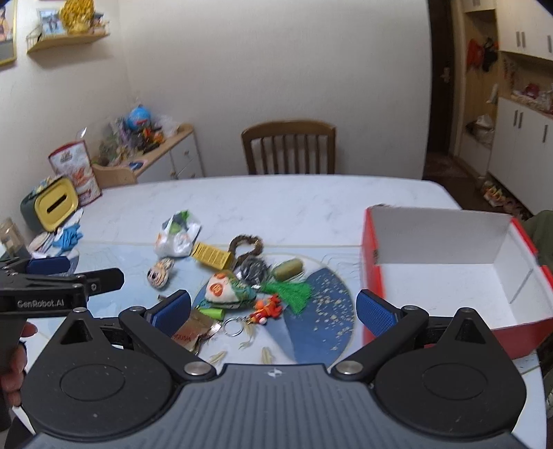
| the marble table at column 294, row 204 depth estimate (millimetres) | 587 |
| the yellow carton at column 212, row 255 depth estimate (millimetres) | 423 |
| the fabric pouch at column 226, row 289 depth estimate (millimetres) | 350 |
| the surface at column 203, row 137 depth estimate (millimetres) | 1323 |
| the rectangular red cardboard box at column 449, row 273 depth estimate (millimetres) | 363 |
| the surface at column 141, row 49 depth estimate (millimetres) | 1017 |
